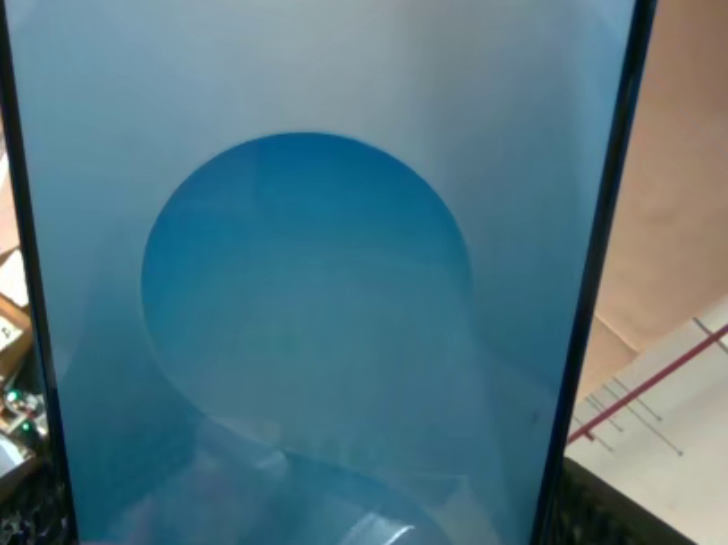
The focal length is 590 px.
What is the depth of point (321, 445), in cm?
8.4
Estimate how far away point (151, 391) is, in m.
0.08
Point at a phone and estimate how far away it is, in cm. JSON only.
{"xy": [320, 131], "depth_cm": 6.9}
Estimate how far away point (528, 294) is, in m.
0.08
